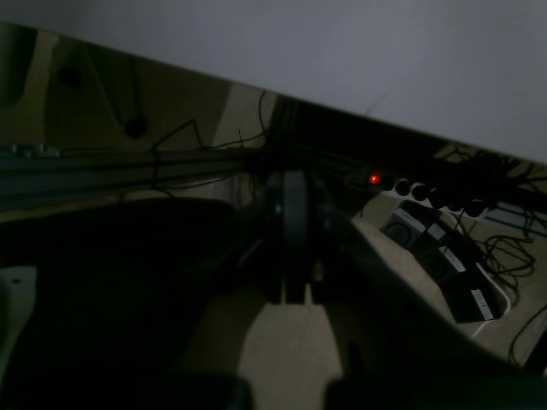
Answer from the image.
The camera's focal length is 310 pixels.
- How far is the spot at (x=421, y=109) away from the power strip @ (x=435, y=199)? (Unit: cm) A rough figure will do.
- Roughly 64 cm
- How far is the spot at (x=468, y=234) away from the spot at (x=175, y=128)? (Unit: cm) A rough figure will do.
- Roughly 99 cm
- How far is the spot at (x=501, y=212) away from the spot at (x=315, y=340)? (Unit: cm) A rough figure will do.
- Roughly 72 cm
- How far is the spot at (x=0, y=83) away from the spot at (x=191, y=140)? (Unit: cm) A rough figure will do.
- Roughly 50 cm
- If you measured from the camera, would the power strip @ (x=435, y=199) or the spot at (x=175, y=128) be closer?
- The power strip @ (x=435, y=199)
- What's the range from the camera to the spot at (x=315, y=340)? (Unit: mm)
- Roughly 1080 mm
